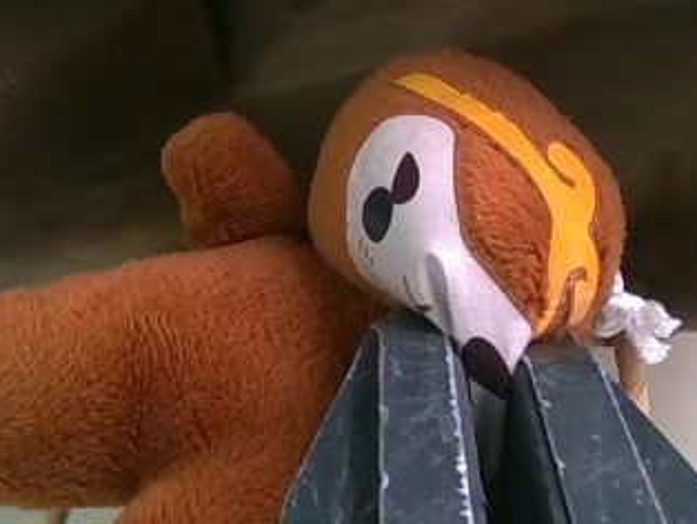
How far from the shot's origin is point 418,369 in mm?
80

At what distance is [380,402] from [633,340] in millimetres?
60

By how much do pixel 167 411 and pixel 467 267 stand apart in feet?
0.149

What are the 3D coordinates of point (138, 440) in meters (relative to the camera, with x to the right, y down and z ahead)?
(-0.026, 0.023, 0.113)

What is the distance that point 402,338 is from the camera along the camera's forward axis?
0.088 meters

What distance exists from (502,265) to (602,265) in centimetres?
1.7

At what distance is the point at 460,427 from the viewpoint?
7.0 centimetres

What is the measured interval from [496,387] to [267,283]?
46 mm

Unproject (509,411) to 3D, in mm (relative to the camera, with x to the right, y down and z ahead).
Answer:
(15, 14, 80)

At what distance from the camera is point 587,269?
0.096 meters

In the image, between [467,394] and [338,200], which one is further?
[338,200]

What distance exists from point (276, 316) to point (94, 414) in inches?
1.01

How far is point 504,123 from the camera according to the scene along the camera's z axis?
0.339 ft

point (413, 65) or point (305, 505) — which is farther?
point (413, 65)

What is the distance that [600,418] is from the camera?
7.2 centimetres

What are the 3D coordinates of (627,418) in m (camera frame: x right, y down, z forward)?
(0.023, 0.013, 0.073)

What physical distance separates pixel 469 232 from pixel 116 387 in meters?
0.051

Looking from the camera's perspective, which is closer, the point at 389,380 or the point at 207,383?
the point at 389,380

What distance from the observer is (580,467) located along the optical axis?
67 millimetres

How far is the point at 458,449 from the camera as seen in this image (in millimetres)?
67

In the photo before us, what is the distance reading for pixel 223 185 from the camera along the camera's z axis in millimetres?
140
